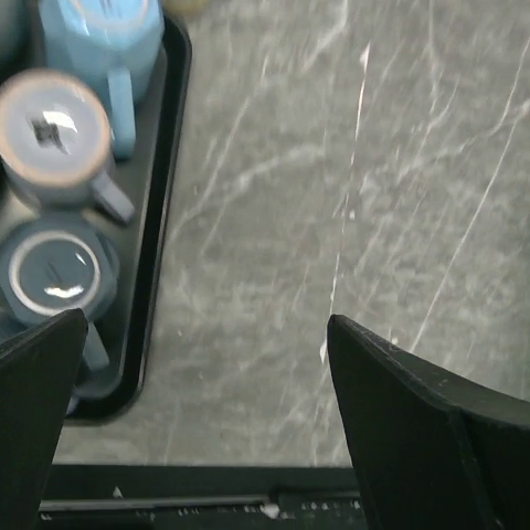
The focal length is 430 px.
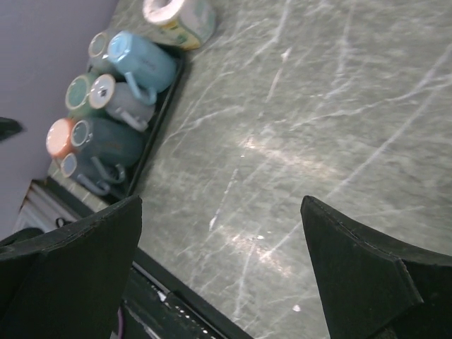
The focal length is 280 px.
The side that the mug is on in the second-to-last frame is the left.
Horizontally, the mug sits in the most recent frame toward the left.
